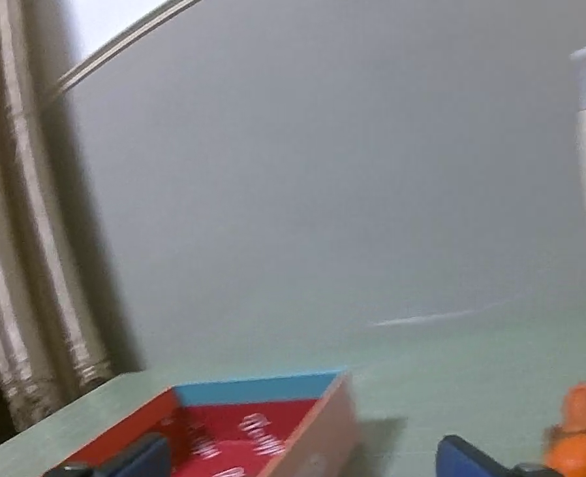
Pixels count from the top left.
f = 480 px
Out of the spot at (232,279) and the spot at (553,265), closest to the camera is the spot at (553,265).
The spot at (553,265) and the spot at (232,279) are 42.5 cm apart.
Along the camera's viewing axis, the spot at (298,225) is 62.4 cm out.
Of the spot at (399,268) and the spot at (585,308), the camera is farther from the spot at (399,268).
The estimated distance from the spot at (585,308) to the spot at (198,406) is 41.9 cm.
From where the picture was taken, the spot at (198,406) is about 39.7 cm away.
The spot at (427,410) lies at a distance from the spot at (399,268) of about 23.4 cm.
